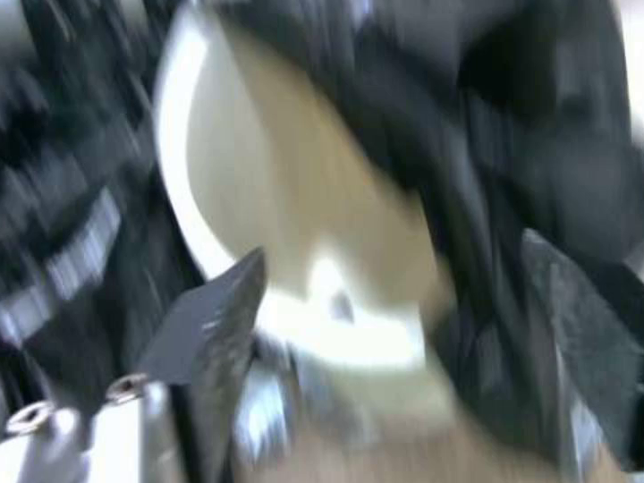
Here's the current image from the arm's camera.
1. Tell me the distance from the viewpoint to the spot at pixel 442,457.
About 45.7 cm
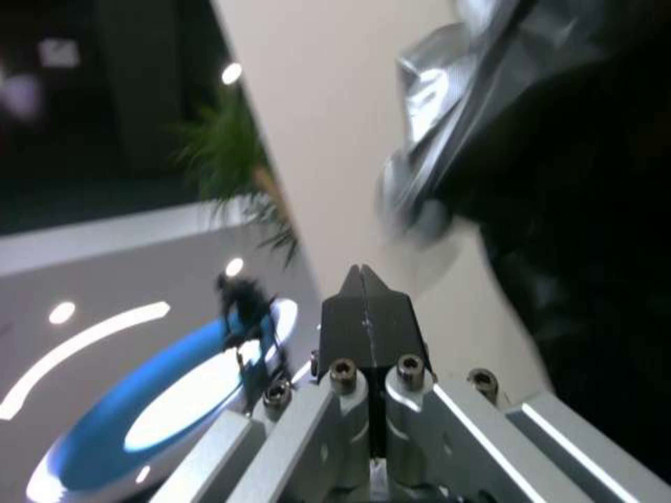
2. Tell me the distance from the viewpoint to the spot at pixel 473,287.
About 37.2 cm
